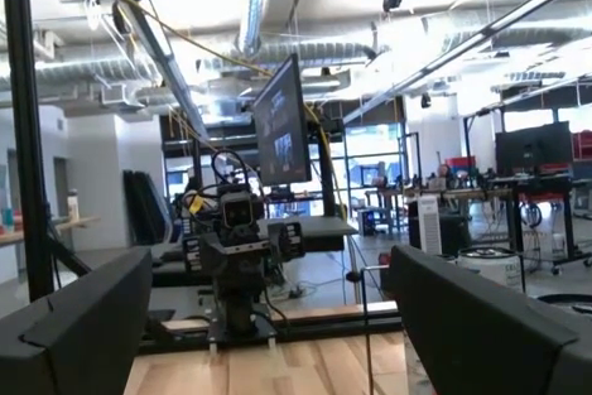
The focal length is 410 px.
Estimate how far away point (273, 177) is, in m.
1.401
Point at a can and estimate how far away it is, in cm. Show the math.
Pixel: (490, 261)
Edge pixels: (462, 250), (520, 273)
Span in pixels = √((520 - 462)² + (273 - 250)²) = 62 px
Physical span ≈ 6.4 cm
Depth = focal length × physical span / span in pixels = 410 × 6.4 / 62 = 42.3 cm
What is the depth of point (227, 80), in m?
4.818
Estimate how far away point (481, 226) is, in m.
4.272
